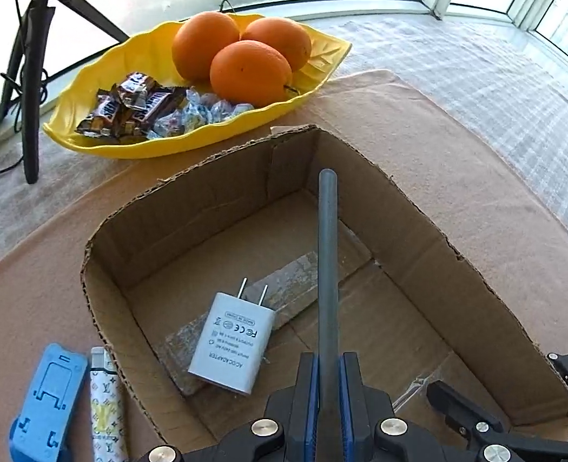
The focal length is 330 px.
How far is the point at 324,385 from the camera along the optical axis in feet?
0.367

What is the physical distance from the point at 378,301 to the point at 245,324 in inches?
3.68

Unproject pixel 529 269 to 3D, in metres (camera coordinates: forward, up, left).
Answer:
(0.243, -0.029, -0.224)

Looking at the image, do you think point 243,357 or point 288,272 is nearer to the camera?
point 243,357

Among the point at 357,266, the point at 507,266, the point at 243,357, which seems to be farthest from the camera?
the point at 507,266

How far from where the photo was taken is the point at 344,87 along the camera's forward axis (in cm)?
35.0

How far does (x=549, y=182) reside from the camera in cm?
33.0

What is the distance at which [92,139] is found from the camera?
0.768 feet

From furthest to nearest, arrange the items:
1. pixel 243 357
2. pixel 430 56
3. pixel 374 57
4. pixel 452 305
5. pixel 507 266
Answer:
pixel 430 56 > pixel 374 57 > pixel 507 266 > pixel 452 305 > pixel 243 357

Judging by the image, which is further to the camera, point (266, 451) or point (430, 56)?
point (430, 56)

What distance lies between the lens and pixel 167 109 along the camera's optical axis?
277mm

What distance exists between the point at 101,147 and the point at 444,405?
0.900 feet

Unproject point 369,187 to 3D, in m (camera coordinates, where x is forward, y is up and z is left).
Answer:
(0.202, 0.028, -0.052)

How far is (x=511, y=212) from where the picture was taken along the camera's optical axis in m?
0.279

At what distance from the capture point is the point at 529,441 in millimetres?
103

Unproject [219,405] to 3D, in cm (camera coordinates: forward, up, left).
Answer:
(16.5, -9.5, 3.8)

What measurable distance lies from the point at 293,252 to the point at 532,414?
20.0cm

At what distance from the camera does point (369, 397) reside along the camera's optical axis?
0.286 ft

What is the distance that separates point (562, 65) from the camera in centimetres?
83.6

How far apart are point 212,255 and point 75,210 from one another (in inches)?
5.10

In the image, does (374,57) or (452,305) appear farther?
(374,57)

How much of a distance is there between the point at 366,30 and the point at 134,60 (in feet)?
1.224
